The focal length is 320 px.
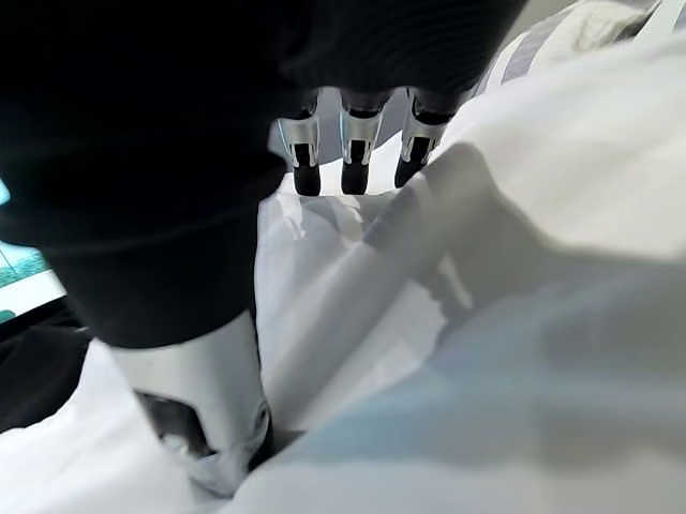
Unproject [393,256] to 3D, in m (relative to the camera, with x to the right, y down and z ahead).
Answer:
(0.025, -0.005, 0.134)

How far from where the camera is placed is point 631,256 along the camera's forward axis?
4.39 inches

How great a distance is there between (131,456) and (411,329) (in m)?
0.121

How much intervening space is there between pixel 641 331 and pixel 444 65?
98 millimetres

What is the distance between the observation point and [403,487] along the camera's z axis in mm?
78

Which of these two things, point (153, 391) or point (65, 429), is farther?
point (65, 429)

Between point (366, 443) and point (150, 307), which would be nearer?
point (150, 307)

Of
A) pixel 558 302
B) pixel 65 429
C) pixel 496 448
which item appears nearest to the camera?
pixel 496 448

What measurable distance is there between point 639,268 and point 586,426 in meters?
0.063

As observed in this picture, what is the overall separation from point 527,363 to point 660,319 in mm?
45

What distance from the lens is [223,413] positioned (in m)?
0.075

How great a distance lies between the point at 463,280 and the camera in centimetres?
12.8

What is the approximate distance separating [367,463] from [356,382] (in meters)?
0.029

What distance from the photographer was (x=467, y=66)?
0.213 ft

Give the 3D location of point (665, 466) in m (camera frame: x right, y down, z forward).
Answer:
(0.074, 0.044, 0.070)

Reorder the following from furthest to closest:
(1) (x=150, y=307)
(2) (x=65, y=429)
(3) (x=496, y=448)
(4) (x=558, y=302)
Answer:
(2) (x=65, y=429)
(4) (x=558, y=302)
(3) (x=496, y=448)
(1) (x=150, y=307)

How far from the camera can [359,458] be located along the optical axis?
3.34 inches

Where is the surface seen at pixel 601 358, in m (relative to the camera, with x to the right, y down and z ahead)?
(0.078, 0.026, 0.094)

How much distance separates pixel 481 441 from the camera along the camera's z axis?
0.083 m

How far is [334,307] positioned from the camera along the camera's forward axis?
124 millimetres

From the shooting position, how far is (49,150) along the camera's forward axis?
1.61 inches

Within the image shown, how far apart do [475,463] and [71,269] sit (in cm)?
9.5

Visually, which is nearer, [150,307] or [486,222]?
[150,307]
